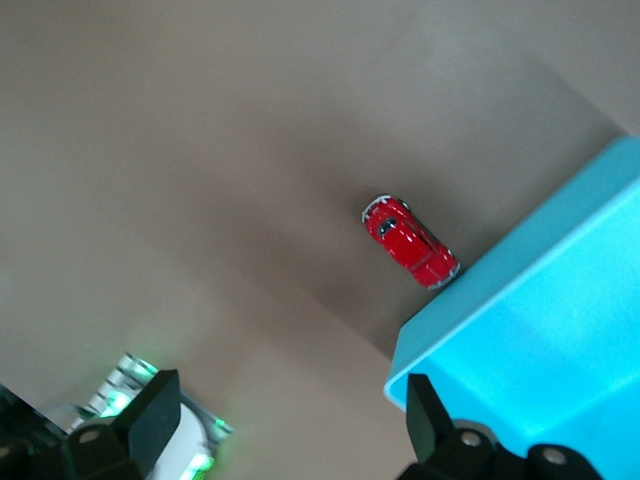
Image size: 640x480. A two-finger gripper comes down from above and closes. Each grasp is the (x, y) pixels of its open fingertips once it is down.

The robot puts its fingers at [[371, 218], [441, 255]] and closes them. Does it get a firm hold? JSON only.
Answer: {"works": false, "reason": "too_narrow"}

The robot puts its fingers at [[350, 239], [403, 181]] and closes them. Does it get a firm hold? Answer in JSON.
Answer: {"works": false, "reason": "off_balance"}

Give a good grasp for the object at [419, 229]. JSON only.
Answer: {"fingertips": [[388, 259], [433, 221]]}

